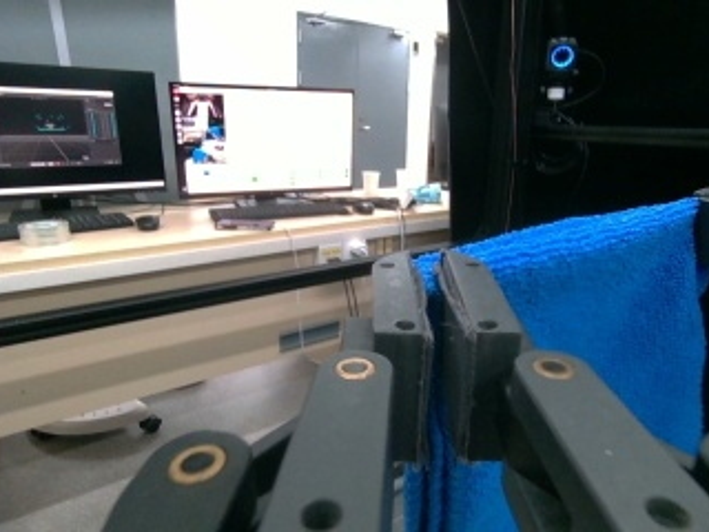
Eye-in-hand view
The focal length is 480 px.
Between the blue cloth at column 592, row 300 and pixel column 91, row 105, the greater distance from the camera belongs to pixel column 91, row 105.
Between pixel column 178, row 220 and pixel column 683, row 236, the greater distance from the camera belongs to pixel column 178, row 220.
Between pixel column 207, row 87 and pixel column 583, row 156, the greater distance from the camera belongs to pixel column 207, row 87.
